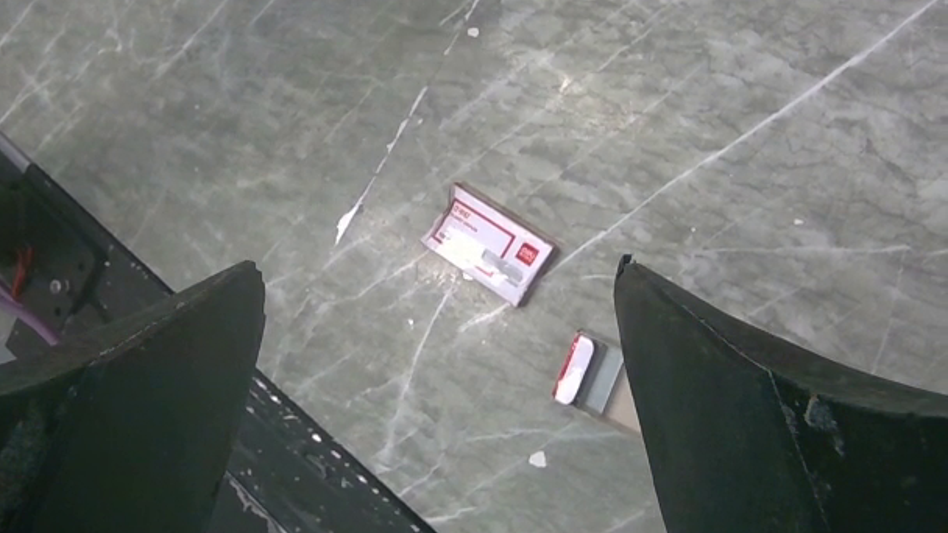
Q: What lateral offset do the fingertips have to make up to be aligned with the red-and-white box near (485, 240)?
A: right 1.8 cm
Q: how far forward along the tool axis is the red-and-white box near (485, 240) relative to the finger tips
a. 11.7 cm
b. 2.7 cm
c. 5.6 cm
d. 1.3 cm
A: a.
